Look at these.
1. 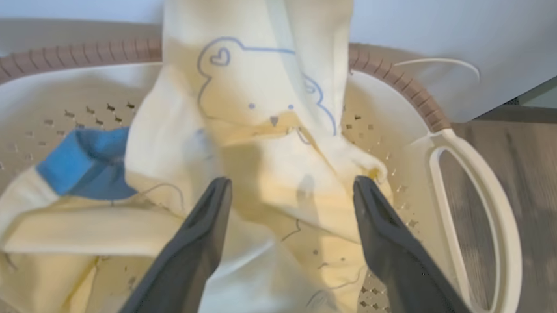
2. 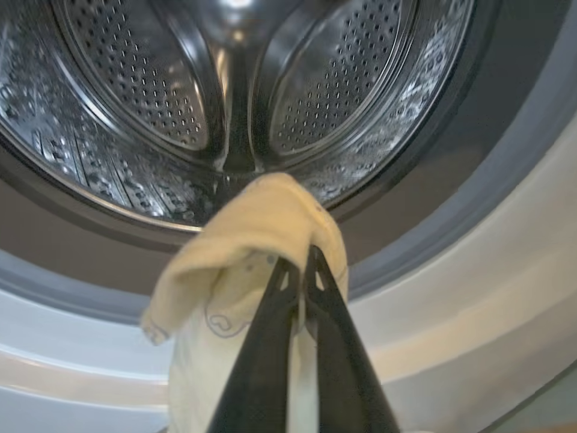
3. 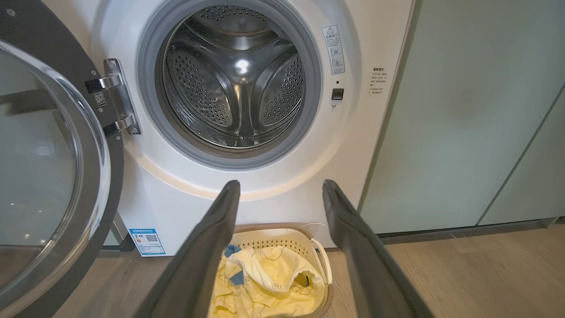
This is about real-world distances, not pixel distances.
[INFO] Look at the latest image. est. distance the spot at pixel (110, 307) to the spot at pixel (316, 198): 23in
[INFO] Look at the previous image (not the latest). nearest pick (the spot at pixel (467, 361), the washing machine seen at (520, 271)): the washing machine seen at (520, 271)
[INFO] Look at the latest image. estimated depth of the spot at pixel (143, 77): 14in
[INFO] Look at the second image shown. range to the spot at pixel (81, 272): 6in
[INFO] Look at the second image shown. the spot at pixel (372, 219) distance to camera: 7in
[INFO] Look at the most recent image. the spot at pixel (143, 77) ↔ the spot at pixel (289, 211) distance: 16in
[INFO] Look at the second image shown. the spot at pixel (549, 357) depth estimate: 8in
